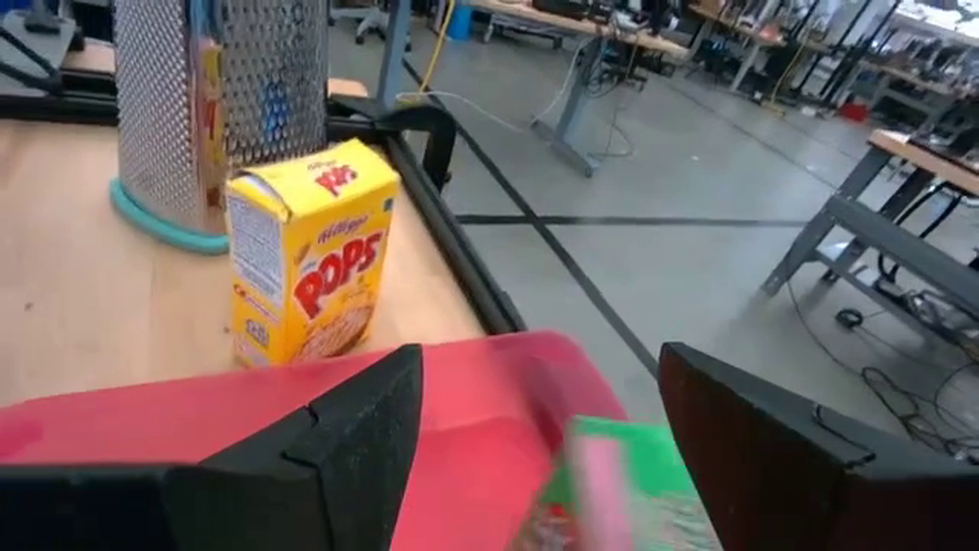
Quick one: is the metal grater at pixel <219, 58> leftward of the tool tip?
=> Yes.
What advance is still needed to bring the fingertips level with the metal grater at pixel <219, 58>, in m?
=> 0.223 meters in the pointing direction.
